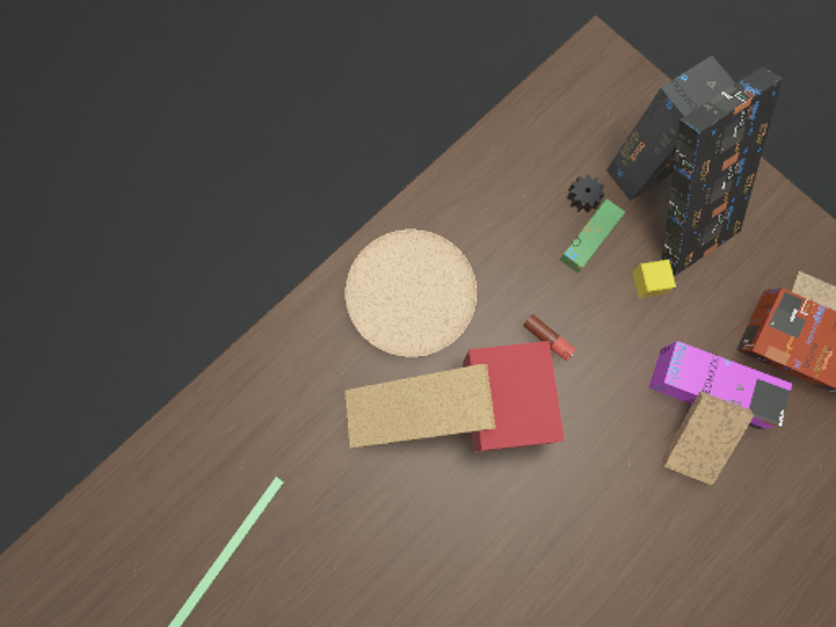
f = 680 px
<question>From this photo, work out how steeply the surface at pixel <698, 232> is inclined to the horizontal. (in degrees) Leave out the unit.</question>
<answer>66</answer>
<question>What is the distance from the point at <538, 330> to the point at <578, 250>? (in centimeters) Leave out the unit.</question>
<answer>10.9</answer>
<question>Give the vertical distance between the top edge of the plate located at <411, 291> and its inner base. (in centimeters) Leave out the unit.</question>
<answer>0.9</answer>
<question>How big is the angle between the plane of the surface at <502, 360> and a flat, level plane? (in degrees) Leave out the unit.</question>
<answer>0</answer>
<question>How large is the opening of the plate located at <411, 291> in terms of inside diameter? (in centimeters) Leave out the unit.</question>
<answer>15.4</answer>
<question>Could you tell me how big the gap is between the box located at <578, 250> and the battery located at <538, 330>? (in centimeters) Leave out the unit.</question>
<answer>7.8</answer>
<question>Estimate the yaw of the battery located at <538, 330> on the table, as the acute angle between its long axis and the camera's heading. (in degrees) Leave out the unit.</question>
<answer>53</answer>
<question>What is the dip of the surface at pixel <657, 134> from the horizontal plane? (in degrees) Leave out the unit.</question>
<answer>90</answer>
